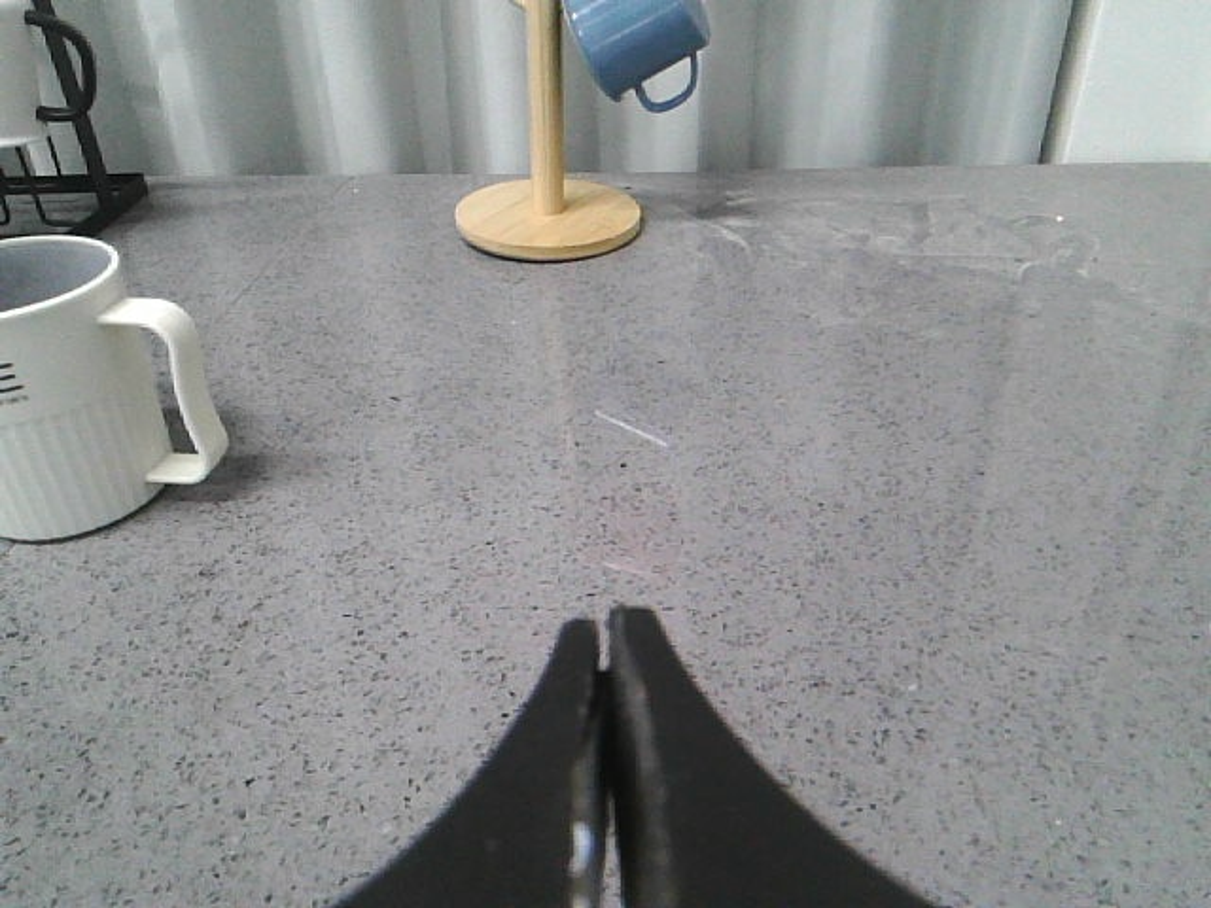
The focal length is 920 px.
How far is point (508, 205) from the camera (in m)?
0.627
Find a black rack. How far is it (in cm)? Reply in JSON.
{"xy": [110, 190], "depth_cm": 65.5}
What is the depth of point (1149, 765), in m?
0.257
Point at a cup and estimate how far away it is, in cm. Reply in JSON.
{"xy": [86, 453], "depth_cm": 33.9}
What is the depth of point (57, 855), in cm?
24.2
